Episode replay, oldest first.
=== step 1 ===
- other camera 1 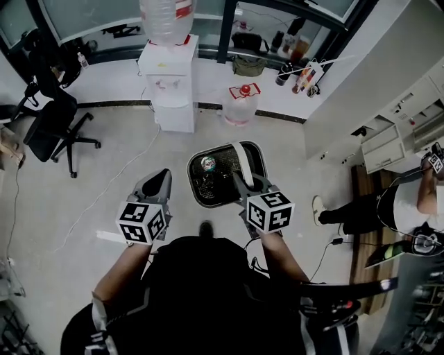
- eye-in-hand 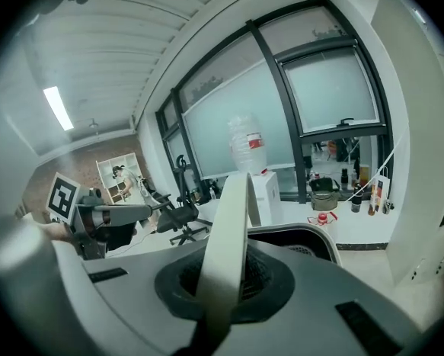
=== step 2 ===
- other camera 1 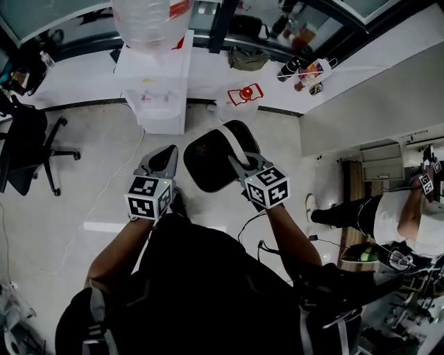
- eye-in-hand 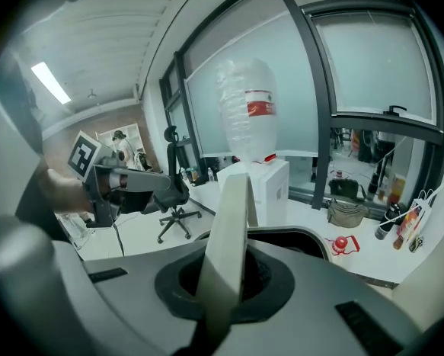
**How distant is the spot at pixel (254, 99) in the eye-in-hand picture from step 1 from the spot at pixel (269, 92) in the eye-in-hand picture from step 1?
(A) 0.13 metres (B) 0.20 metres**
(B)

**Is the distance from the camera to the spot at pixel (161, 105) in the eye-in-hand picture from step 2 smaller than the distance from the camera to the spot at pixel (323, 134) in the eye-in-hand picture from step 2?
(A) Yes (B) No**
(B)

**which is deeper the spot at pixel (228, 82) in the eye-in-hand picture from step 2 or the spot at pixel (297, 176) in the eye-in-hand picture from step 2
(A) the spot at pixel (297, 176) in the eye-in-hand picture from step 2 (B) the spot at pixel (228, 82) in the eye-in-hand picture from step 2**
(A)

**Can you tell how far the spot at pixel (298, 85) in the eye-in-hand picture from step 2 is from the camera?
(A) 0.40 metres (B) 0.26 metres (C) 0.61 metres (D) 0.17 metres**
(C)

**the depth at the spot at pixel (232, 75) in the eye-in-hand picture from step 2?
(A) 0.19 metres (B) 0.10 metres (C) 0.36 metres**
(C)

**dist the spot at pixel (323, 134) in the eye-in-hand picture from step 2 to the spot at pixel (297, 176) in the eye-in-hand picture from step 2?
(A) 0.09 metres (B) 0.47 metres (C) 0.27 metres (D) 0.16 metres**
(B)

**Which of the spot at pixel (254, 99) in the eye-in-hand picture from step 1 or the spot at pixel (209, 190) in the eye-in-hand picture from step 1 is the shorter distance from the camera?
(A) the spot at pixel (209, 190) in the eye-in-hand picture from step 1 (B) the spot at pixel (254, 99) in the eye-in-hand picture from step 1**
(B)

